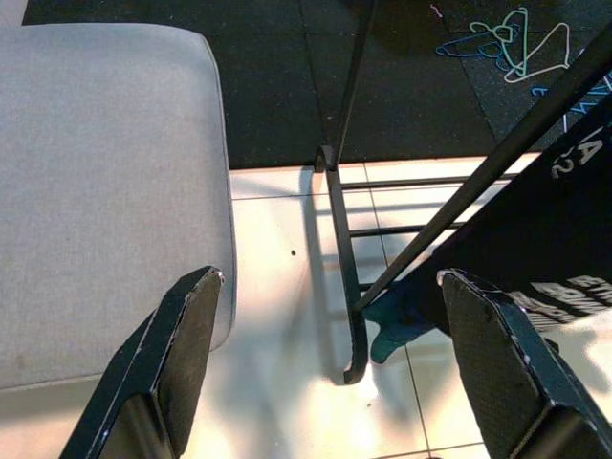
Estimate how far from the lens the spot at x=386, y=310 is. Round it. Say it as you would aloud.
Fifty-five centimetres.
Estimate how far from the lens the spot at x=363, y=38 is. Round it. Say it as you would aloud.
Fifty-four centimetres.
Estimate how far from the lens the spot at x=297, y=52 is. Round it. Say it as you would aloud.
One hundred fourteen centimetres.
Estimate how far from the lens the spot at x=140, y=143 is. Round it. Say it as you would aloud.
Fifty-one centimetres.
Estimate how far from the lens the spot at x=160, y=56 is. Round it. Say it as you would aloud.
Fifty-nine centimetres.
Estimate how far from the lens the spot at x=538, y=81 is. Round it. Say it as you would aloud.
One hundred seventeen centimetres.
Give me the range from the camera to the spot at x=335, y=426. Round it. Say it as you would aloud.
Seventy-one centimetres.
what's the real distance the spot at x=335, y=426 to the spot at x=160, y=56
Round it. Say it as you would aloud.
Sixty-nine centimetres.
